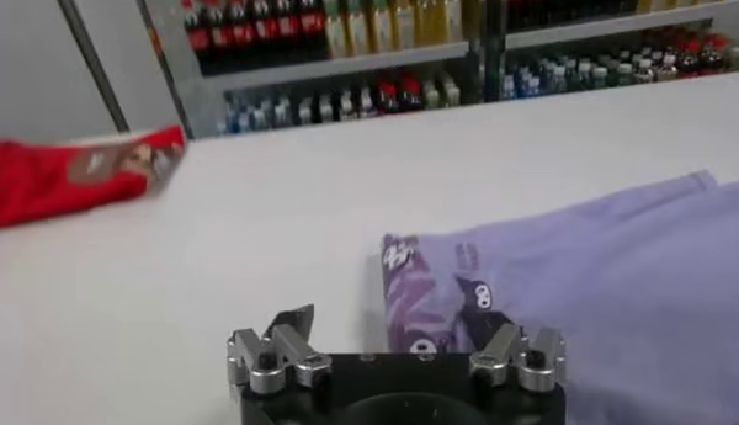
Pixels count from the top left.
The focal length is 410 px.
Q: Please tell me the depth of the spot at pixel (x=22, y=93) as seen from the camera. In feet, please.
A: ~6.2 feet.
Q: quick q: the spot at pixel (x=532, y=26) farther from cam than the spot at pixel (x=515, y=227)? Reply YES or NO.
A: YES.
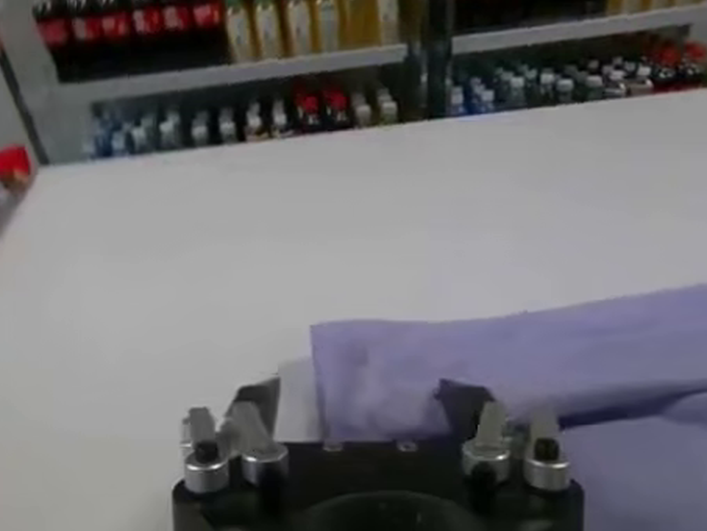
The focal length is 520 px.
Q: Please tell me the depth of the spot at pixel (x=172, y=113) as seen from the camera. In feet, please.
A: ~4.6 feet.
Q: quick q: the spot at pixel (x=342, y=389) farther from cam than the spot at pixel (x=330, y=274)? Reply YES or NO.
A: NO.
